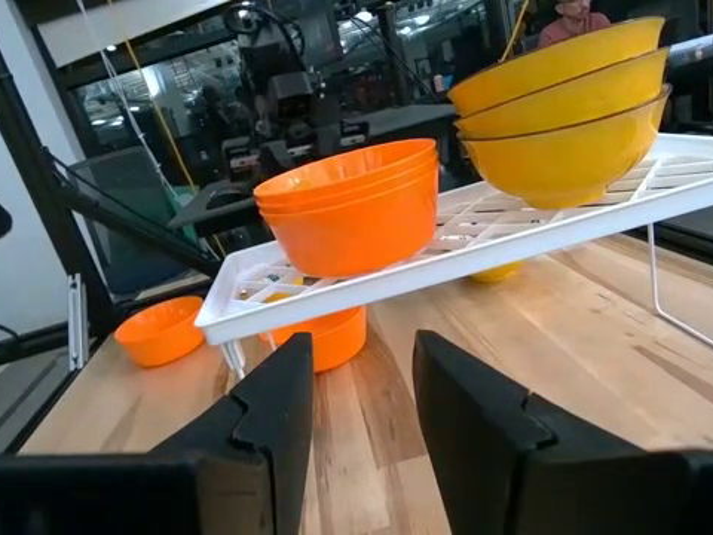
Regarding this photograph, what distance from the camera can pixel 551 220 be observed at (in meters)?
0.301

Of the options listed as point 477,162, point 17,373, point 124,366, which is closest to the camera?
point 477,162

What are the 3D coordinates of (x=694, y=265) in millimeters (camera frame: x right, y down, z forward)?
(329, -2, 494)

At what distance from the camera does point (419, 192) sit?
281 millimetres

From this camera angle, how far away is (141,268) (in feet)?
4.541

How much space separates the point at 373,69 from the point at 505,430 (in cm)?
271.2

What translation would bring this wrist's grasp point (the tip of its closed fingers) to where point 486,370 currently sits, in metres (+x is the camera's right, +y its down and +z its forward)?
(0.021, -0.001, -0.025)

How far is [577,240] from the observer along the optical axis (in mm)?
272

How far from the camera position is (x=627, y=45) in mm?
248

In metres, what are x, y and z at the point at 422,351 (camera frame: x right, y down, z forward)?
(0.013, 0.017, 0.096)

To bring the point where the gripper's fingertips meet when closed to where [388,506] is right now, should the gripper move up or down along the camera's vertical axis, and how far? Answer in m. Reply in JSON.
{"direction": "down", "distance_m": 0.136}

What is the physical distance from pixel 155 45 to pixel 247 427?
3.493 metres

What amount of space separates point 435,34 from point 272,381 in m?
3.433

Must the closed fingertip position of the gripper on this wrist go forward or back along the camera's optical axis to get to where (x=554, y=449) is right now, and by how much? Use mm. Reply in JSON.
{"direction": "back", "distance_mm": 51}

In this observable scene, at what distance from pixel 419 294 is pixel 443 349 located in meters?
0.501

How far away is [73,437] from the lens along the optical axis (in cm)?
47.7

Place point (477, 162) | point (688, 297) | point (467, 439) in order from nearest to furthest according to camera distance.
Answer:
point (467, 439)
point (477, 162)
point (688, 297)

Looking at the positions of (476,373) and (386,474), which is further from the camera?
(386,474)

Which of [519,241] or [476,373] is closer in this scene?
[476,373]

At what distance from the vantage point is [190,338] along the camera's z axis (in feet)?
1.962

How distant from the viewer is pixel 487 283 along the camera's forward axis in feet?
1.882

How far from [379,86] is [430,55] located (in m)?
0.766

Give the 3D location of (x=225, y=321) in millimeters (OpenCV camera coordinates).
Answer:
(-73, 30, 259)

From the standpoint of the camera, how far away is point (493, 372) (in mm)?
84

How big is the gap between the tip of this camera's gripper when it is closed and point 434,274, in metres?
0.165

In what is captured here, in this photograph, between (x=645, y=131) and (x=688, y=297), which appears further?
(x=688, y=297)

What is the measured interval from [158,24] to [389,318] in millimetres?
3147
